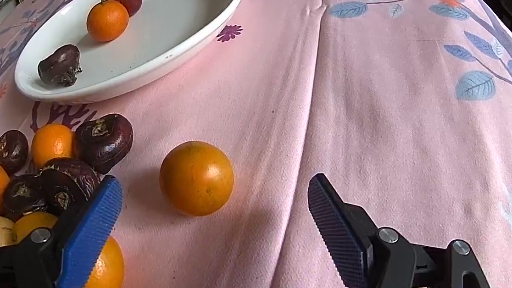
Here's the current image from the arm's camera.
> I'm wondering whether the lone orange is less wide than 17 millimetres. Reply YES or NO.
NO
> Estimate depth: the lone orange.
123 millimetres
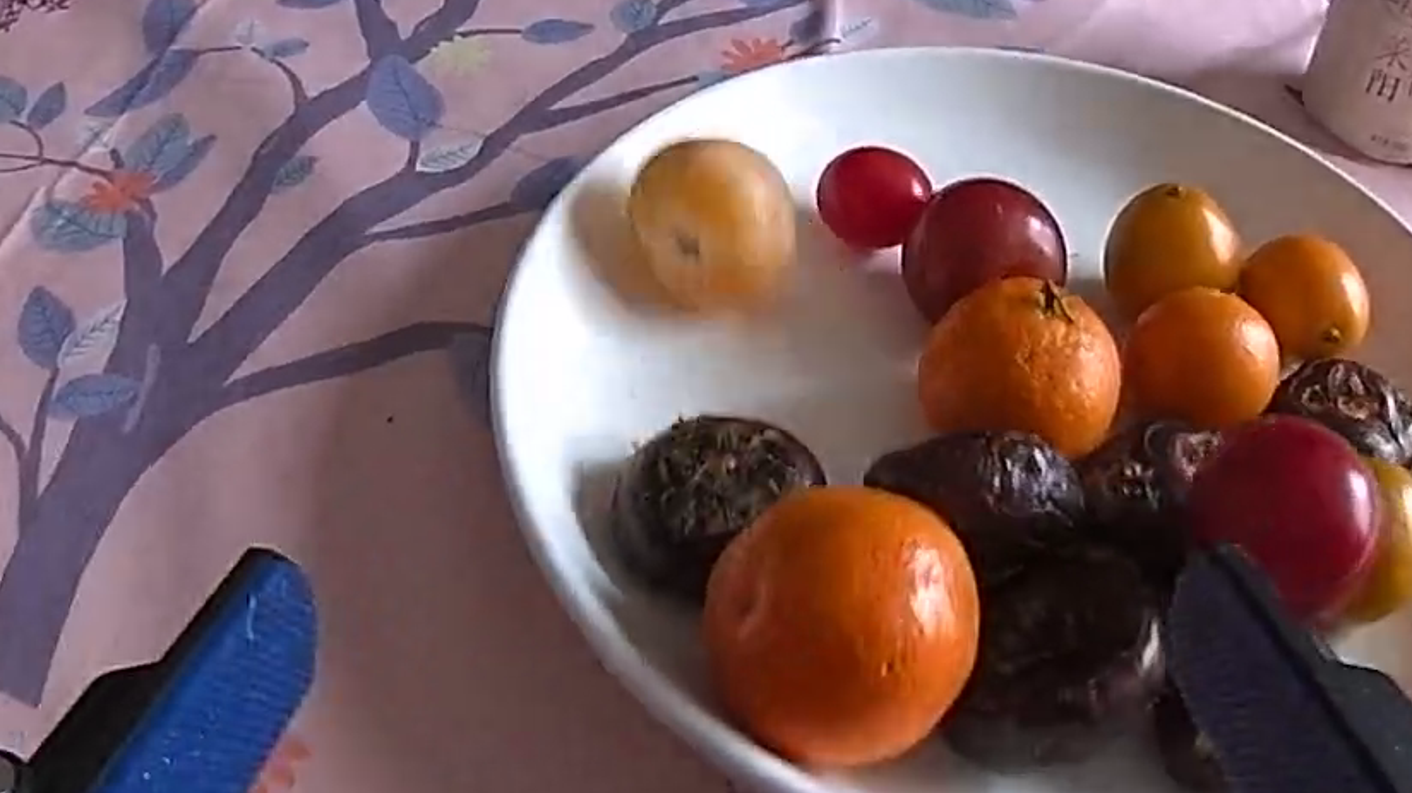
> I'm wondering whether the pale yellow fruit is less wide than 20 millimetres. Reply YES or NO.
NO
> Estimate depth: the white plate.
262 millimetres
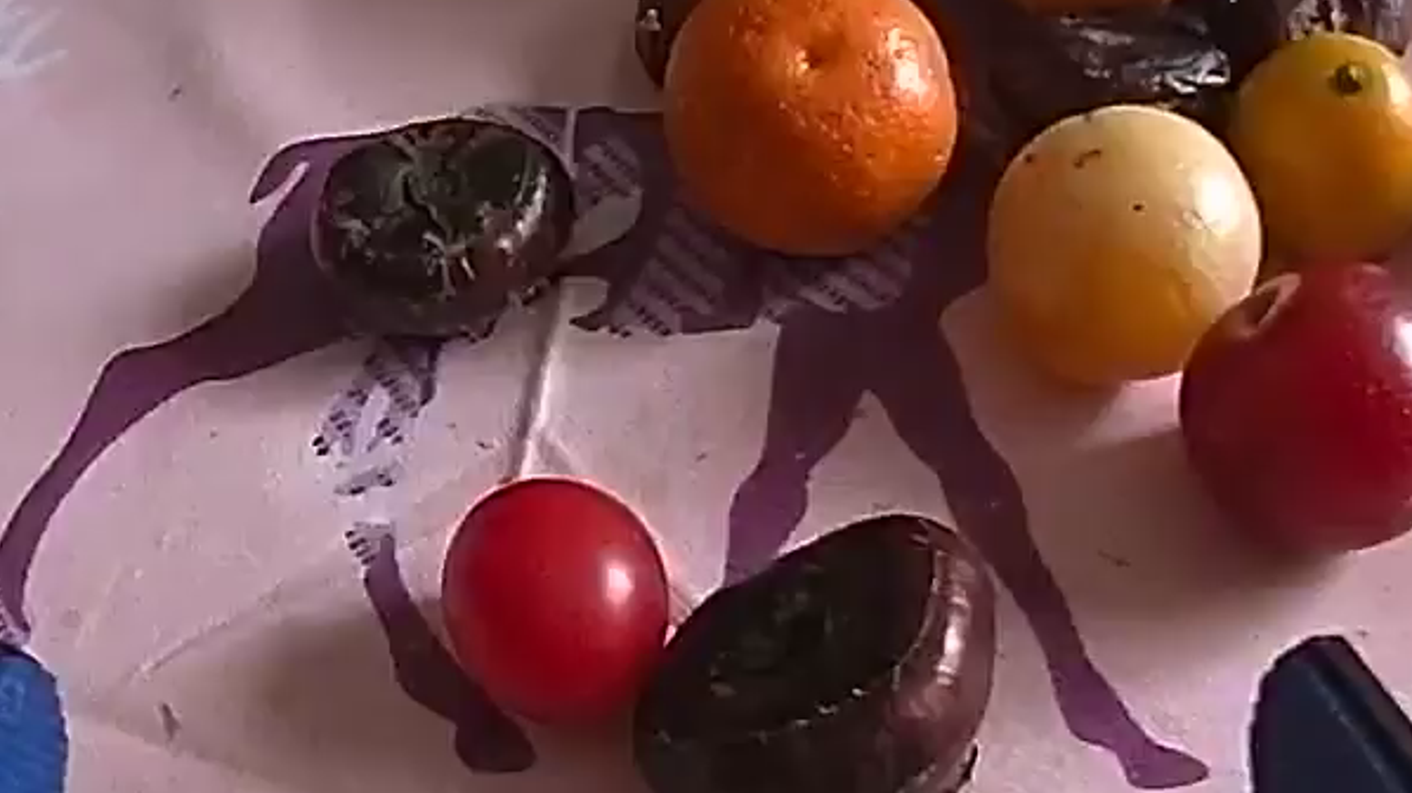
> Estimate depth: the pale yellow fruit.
193 millimetres
